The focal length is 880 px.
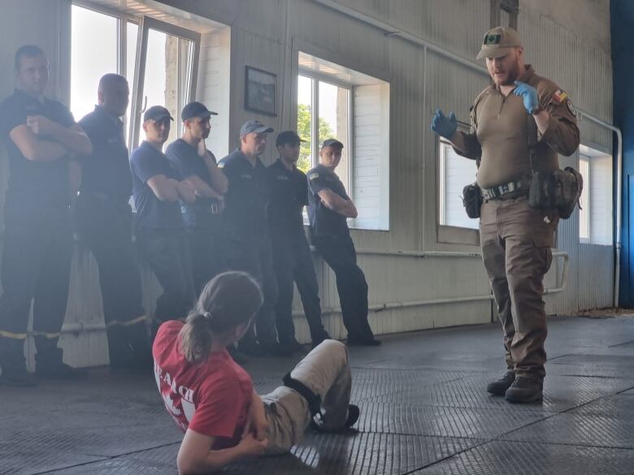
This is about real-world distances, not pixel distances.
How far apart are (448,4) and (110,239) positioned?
6251 millimetres

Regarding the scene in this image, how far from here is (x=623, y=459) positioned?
2928 millimetres

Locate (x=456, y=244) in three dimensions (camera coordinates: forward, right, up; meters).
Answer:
(10.36, 1.64, -0.09)

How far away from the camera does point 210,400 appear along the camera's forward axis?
246 cm

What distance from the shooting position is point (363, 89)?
357 inches

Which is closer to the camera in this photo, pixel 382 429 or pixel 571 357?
pixel 382 429

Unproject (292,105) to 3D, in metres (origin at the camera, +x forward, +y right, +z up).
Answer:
(7.66, -0.22, 1.14)

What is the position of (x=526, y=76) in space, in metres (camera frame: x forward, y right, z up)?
(4.29, 1.02, 0.78)

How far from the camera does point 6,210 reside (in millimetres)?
4824

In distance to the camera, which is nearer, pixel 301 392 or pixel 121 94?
pixel 301 392

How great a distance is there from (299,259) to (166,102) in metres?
1.59

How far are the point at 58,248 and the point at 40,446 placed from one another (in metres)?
2.00

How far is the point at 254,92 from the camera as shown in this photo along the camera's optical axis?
7.20m

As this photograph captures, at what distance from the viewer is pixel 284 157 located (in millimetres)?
6832

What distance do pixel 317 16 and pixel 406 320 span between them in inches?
131

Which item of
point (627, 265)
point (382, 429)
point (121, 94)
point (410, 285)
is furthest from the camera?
point (627, 265)

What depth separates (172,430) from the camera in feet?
11.5

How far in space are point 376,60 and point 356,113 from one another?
577 millimetres

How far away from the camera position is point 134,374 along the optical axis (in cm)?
526

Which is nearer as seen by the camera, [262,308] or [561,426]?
[561,426]

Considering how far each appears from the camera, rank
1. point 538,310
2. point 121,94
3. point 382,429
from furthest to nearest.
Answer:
1. point 121,94
2. point 538,310
3. point 382,429

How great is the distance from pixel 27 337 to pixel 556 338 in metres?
5.19

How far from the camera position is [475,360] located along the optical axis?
6.37m
